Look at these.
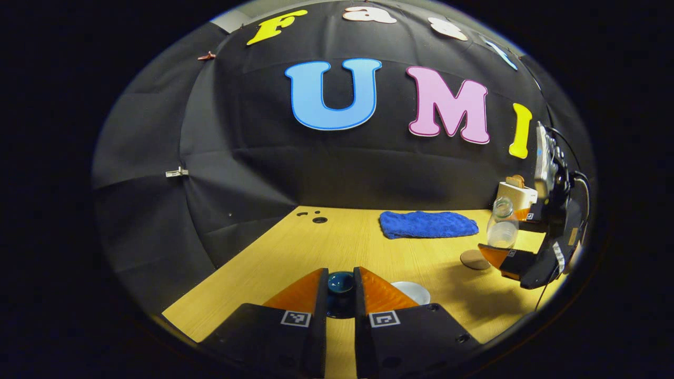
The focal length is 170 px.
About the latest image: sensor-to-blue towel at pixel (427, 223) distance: 18.5 inches
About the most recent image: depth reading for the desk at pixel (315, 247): 16.5 inches
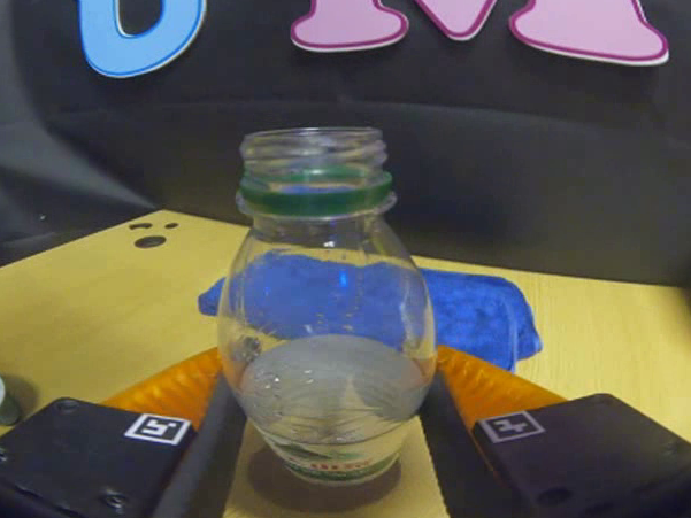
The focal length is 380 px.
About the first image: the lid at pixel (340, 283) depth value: 4.4 inches
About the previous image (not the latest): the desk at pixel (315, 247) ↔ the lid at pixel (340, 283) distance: 12.6 inches
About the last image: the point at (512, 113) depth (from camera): 11.4 inches
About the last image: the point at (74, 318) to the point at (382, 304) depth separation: 8.6 inches
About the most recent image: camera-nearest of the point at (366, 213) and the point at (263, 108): the point at (366, 213)
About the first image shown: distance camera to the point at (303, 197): 27.2 inches
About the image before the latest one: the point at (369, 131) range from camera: 20.1 inches
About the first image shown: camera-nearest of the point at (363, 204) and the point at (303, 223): the point at (303, 223)
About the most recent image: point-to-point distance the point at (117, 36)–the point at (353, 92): 14.0 inches
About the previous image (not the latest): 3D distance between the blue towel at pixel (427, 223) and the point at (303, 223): 16.4 inches
